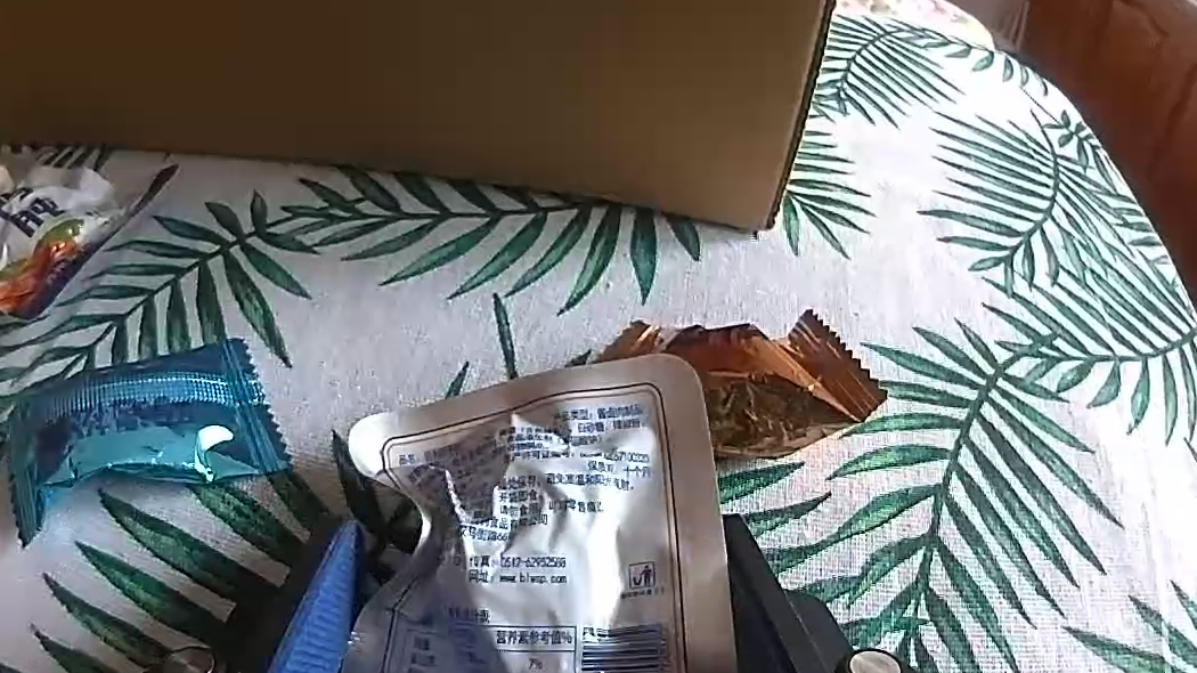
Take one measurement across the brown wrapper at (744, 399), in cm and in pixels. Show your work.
Physical span ~ 2.4 cm
Opposite edges: (739, 325), (748, 457)
Span in the image = sqrt((748 - 739)**2 + (457 - 325)**2) = 132 px
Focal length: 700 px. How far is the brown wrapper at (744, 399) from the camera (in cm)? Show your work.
Depth = focal length * physical span / span in the image = 700 * 2.4 / 132 = 12.7 cm
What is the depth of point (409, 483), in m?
0.121
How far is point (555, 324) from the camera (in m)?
0.159
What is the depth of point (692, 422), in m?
0.117
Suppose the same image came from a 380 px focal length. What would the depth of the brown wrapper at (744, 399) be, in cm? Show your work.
Depth = focal length * physical span / span in the image = 380 * 2.4 / 132 = 6.9 cm
